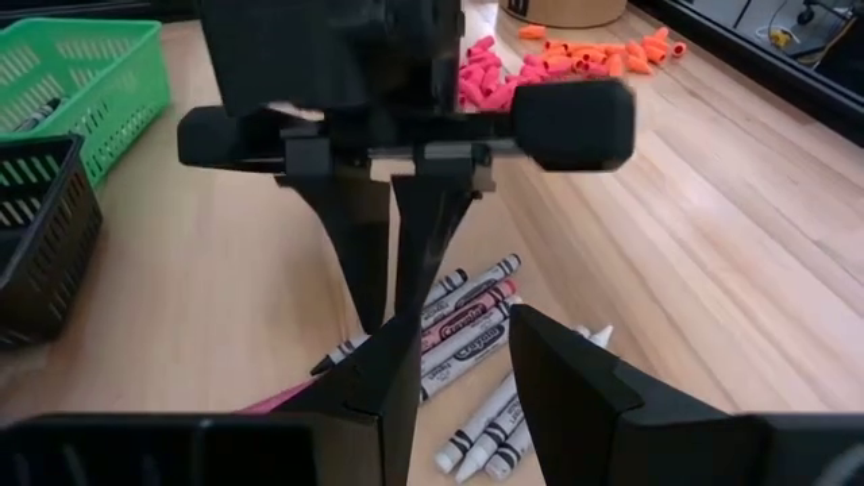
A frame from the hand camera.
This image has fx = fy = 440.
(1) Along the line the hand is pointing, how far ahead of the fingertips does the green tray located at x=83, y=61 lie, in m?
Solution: Estimated 0.287 metres.
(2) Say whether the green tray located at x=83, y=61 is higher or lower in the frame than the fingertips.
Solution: The green tray located at x=83, y=61 is higher in the frame.
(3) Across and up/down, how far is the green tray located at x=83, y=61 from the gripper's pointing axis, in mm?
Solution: Move 292 millimetres to the left and 72 millimetres up.
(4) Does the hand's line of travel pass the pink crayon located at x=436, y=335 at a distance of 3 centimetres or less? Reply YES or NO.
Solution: NO
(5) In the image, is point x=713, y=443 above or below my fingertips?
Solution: In the image, point x=713, y=443 is below the fingertips.
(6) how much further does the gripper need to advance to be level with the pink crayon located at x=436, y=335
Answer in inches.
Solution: Still 3.4 inches.
